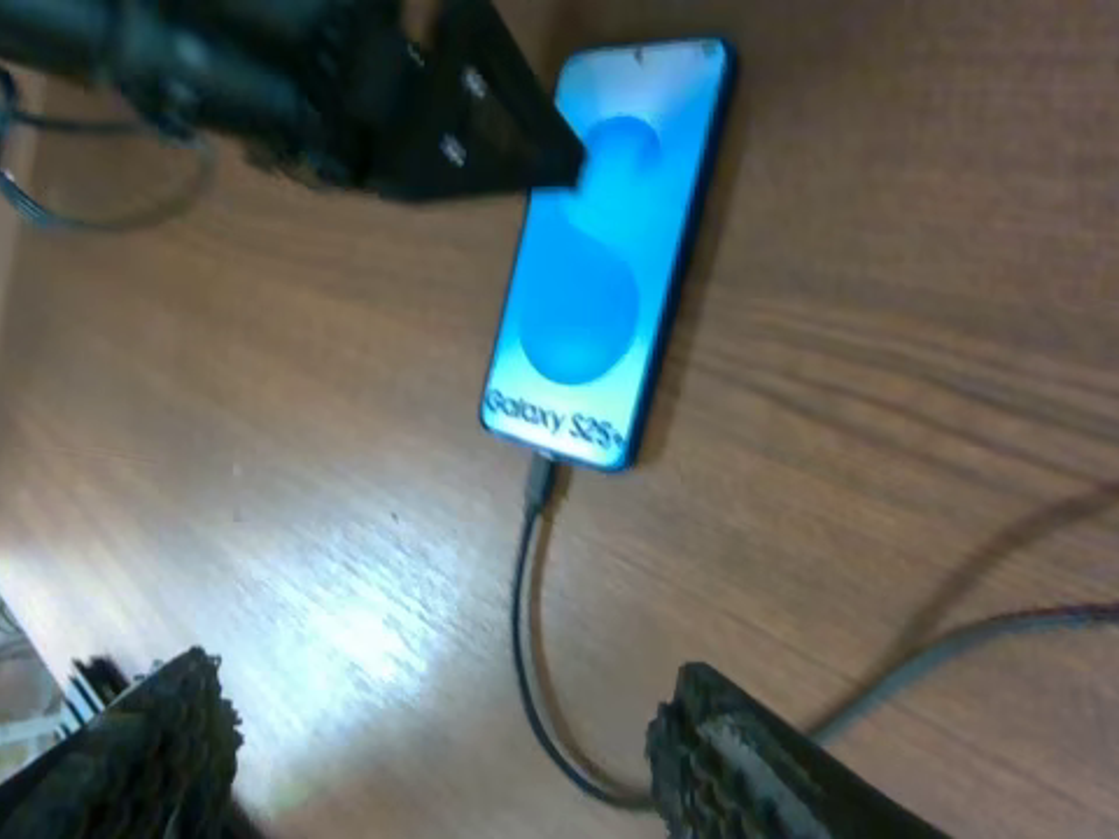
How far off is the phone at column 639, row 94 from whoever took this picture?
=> About 0.284 m from the camera.
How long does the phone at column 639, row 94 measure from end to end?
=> My estimate is 0.159 m.
